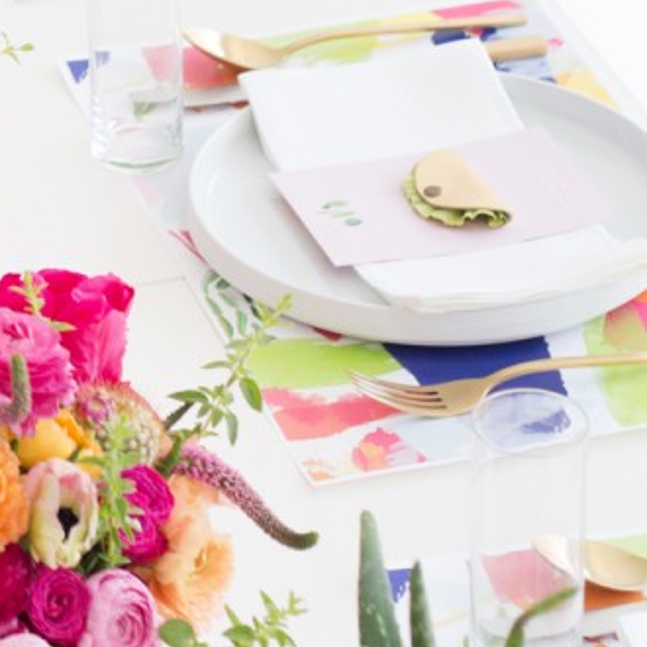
How far away does the clear drinking glass located at 530,555 sit from the point where this was shot, in metres?
Answer:
about 1.79 m
What is the longest measurement of the pink place card located at 408,236, in metres?
Answer:
about 0.16 m
